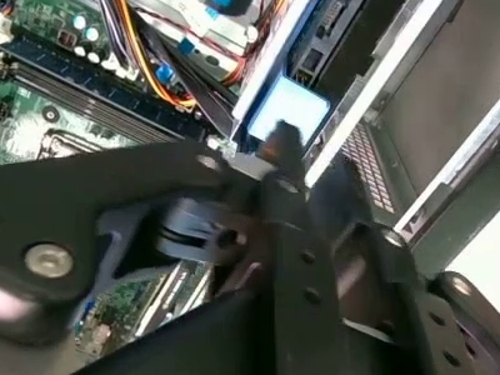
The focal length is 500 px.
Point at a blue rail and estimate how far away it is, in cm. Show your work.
Pixel: (289, 106)
Edge pixels: (262, 101), (314, 132)
Apparent size = √((314 − 262)² + (132 − 101)²) = 61 px
Actual size ≈ 2.3 cm
Distance = focal length × actual size / apparent size = 500 × 2.3 / 61 = 18.9 cm
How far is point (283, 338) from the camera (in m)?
0.073
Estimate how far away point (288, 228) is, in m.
0.101
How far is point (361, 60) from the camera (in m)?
0.182
